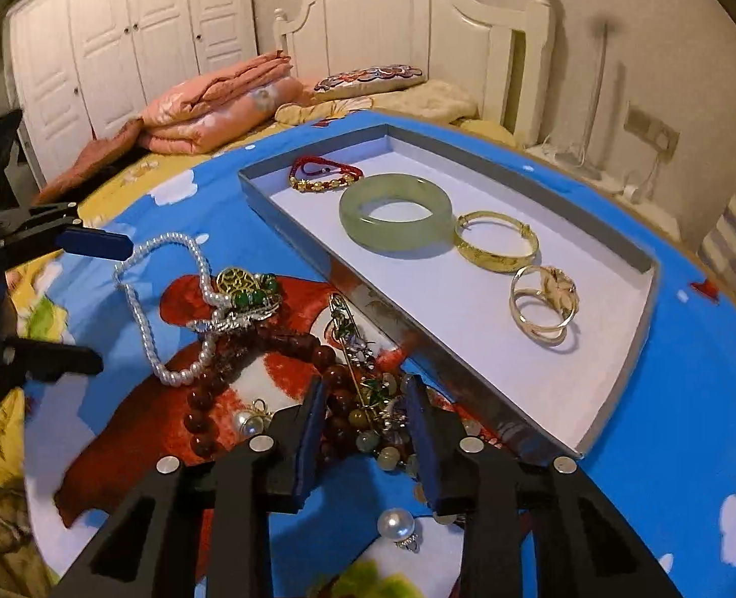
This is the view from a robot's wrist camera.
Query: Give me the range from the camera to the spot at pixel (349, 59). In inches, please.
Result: 45 inches
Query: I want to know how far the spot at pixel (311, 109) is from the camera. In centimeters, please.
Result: 88 centimeters
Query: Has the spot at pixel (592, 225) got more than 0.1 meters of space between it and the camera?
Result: yes
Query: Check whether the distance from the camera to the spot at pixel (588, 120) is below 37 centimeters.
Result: no
